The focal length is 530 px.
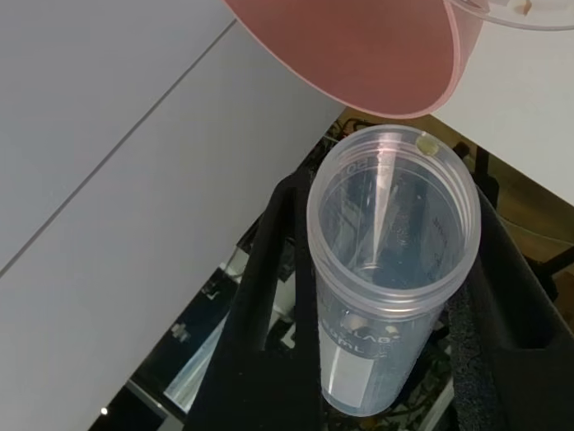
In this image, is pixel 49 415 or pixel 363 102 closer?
pixel 363 102

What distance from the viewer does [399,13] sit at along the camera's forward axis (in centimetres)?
27.2

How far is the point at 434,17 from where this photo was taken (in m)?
0.26

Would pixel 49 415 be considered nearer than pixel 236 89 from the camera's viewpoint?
No

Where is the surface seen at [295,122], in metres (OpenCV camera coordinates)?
(0.012, -0.120, 0.682)

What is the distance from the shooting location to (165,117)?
44.5 centimetres

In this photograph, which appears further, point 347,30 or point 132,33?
point 132,33

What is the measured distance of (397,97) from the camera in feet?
0.84

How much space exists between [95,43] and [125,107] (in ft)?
0.22

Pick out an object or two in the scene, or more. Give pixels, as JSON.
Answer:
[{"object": "emptied clear test tube", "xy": [391, 264]}]

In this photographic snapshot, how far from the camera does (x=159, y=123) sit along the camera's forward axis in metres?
0.44

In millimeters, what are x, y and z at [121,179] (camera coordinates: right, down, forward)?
(-134, -30, 446)

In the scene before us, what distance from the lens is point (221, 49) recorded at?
1.479 feet

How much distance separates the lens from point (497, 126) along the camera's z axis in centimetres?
34.8

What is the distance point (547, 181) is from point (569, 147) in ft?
0.17

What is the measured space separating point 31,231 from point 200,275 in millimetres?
350

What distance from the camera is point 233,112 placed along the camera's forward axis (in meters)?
0.53

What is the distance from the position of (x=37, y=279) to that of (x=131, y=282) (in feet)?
0.45
